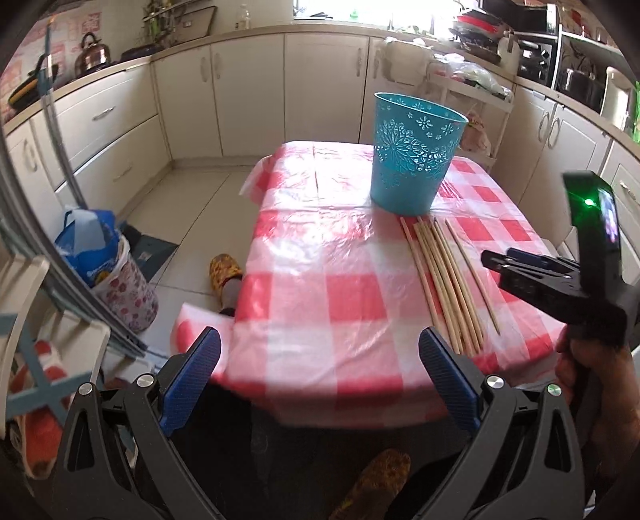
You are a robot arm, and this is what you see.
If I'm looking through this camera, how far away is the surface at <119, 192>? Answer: 34.9 inches
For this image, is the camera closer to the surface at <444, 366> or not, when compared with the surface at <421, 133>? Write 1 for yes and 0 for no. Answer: 1
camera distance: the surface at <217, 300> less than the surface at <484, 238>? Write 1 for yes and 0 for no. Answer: 0
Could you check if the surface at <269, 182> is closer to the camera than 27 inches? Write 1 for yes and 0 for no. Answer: 1
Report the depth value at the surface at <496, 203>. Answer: 15.7 inches
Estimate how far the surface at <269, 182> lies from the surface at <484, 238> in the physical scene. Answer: 14.3 inches
